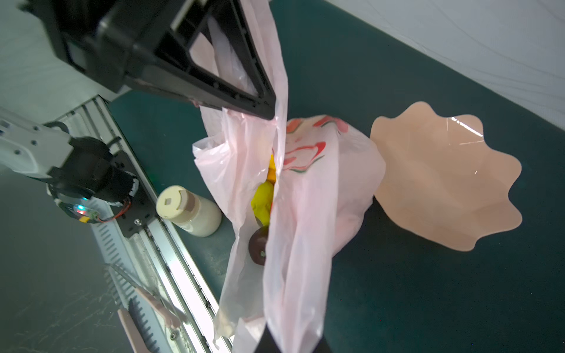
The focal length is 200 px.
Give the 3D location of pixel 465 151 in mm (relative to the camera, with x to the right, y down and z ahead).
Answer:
(335, -35, 377)

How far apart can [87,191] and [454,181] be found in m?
0.653

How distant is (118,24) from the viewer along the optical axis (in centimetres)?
6.3

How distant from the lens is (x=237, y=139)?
131mm

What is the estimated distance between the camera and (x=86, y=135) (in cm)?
51.5

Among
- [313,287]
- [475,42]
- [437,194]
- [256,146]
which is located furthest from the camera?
[475,42]

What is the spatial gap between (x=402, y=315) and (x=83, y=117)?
0.846 m

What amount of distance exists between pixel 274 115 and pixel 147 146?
49.3 cm

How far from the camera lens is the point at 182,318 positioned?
13.02 inches

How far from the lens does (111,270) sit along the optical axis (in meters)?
0.368

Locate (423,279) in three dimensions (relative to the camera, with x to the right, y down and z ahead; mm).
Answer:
(221, 166, 327)

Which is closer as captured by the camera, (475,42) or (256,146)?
(256,146)

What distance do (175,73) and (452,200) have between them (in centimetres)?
45.4

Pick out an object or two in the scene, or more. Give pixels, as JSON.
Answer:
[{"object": "plum", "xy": [258, 249]}]

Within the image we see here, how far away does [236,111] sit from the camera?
113 millimetres

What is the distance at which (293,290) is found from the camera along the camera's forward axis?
7.9 centimetres

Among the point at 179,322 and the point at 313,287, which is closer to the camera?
the point at 313,287

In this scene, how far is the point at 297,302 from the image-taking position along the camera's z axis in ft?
0.243
